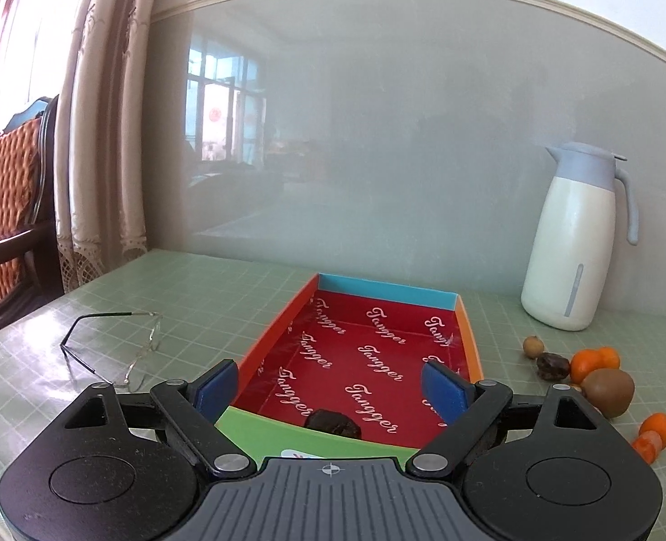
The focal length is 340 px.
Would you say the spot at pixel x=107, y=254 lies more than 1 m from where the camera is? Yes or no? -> No
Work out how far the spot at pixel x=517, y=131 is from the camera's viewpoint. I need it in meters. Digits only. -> 0.453
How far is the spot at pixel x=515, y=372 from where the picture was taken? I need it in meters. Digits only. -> 0.312
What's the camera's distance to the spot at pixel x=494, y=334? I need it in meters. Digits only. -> 0.390
